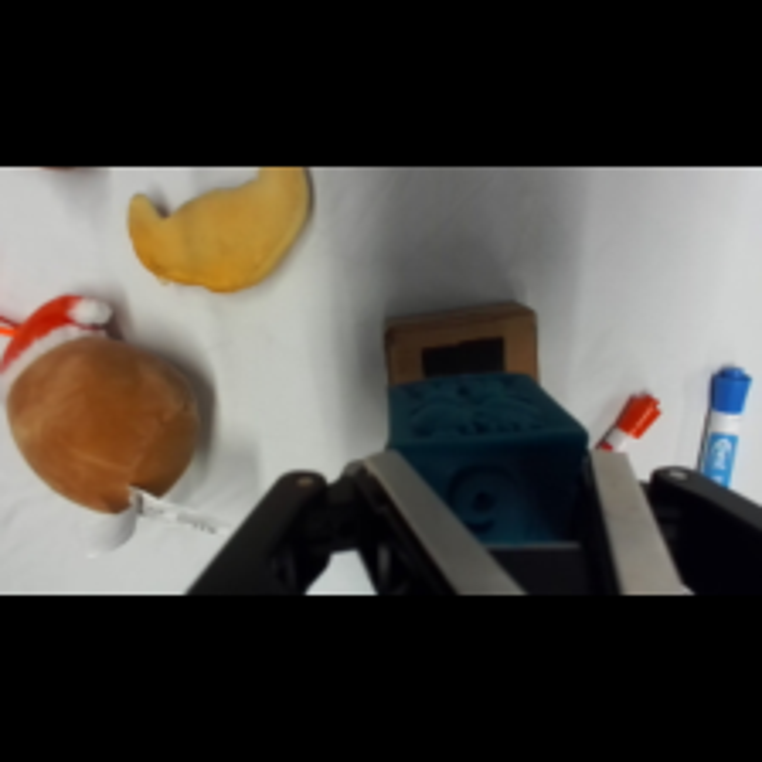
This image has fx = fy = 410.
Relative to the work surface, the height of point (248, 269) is 3 centimeters.
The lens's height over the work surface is 27 centimeters.
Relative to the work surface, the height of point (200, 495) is 0 centimeters.
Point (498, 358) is 4 centimeters above the work surface.
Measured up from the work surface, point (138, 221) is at 2 centimeters.
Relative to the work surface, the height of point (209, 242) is 3 centimeters.
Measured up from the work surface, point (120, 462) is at 7 centimeters.
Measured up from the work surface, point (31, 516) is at 0 centimeters.
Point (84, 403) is 6 centimeters above the work surface.
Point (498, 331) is 4 centimeters above the work surface.
